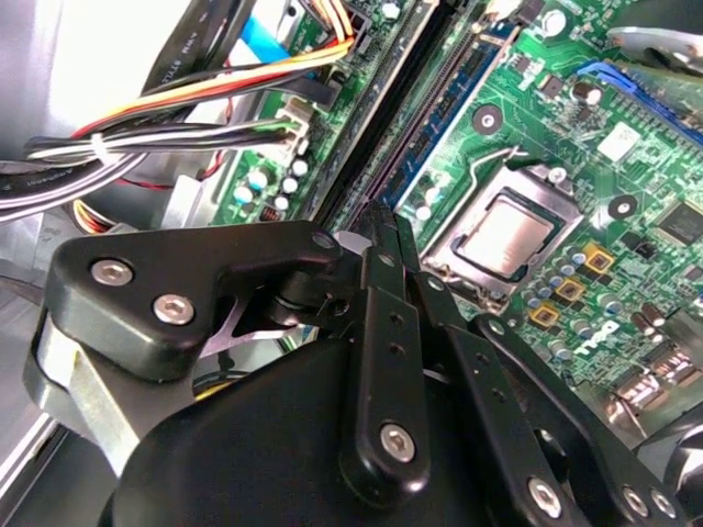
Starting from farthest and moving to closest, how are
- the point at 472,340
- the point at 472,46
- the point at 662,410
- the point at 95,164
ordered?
the point at 662,410 → the point at 472,46 → the point at 95,164 → the point at 472,340

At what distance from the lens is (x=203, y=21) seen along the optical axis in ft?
0.354

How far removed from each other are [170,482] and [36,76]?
0.203 meters

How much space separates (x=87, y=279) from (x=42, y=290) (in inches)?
3.69

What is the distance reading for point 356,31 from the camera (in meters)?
0.135

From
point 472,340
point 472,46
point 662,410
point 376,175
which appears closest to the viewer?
point 472,340

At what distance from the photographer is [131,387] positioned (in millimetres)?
71

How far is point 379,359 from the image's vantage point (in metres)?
0.081

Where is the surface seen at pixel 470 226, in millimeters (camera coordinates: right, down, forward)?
(53, -15, 191)

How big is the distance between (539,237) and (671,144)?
6.2 centimetres

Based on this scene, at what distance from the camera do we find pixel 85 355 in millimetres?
72

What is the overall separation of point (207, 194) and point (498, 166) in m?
0.130

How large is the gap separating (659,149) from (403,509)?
0.182 metres

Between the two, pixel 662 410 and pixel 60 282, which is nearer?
pixel 60 282

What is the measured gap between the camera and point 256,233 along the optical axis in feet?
0.348

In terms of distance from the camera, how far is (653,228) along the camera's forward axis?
0.639ft

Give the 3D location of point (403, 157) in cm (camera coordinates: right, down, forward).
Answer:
(2.2, -4.2, 17.9)

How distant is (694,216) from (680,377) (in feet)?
0.303

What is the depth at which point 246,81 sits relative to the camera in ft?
0.399

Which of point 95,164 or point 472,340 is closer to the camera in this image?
point 472,340

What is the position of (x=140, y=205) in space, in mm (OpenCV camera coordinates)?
(-102, -26, 211)

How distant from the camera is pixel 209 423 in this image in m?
0.063

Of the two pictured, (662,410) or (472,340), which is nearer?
(472,340)
